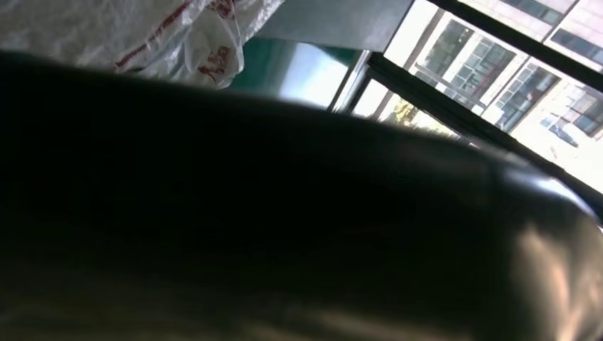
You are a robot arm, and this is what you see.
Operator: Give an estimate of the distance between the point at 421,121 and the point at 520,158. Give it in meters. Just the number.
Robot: 0.766
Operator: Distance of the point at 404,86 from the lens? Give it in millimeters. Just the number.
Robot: 2484
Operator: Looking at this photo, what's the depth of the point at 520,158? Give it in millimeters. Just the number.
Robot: 2267
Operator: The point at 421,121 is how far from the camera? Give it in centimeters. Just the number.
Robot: 251.0
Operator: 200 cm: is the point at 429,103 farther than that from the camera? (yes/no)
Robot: yes
